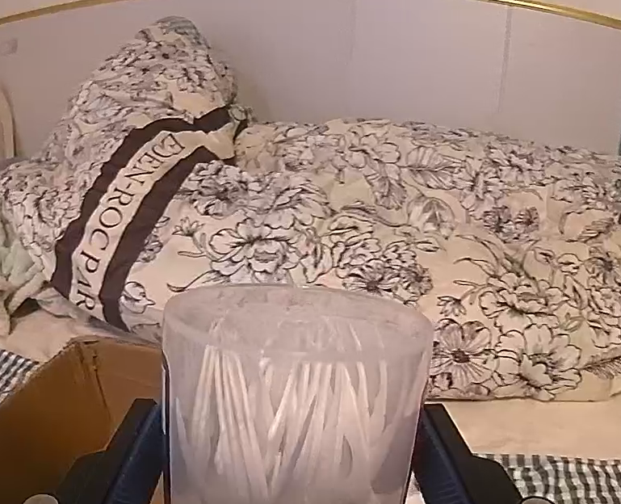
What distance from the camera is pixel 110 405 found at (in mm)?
519

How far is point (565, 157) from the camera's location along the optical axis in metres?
0.836

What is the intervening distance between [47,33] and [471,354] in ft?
5.306

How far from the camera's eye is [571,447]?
0.531 m

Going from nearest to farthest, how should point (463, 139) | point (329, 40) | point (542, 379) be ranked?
point (542, 379)
point (463, 139)
point (329, 40)

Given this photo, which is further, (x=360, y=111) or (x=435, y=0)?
(x=360, y=111)

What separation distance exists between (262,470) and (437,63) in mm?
1243

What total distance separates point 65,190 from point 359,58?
810 millimetres

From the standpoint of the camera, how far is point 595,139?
1.116 metres

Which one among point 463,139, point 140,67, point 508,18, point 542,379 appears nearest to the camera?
point 542,379

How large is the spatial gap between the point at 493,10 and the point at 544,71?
198mm

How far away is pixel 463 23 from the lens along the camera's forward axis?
3.642 feet

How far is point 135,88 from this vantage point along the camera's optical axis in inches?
35.19

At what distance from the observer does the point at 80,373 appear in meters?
0.480

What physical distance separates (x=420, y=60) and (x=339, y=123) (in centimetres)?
42.4

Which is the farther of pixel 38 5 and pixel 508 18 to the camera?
pixel 38 5

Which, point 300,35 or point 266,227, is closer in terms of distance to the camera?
point 266,227

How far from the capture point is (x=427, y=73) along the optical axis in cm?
118.4

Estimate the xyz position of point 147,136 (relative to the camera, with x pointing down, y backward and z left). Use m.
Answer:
(-0.181, -0.733, 0.251)

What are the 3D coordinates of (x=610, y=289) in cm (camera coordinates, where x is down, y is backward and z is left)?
(4.8, -62.7, -43.3)

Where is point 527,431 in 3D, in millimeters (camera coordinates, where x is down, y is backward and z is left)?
(225, -565, -280)

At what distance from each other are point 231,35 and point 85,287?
904mm

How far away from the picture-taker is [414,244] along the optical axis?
68.5 centimetres
